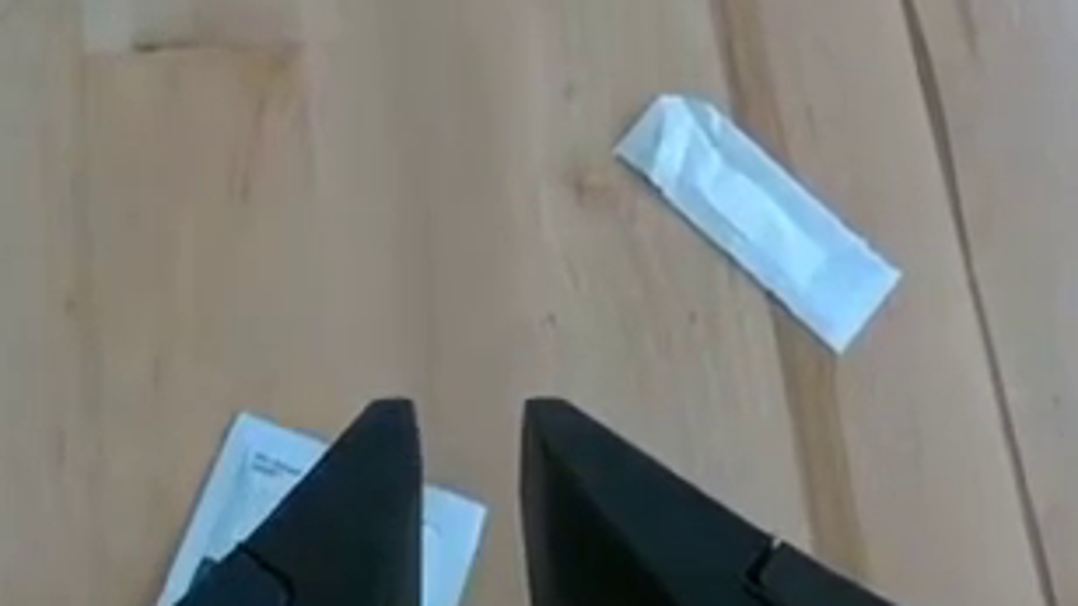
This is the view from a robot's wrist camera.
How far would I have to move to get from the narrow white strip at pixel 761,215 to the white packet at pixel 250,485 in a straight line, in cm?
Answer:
around 11.5 centimeters
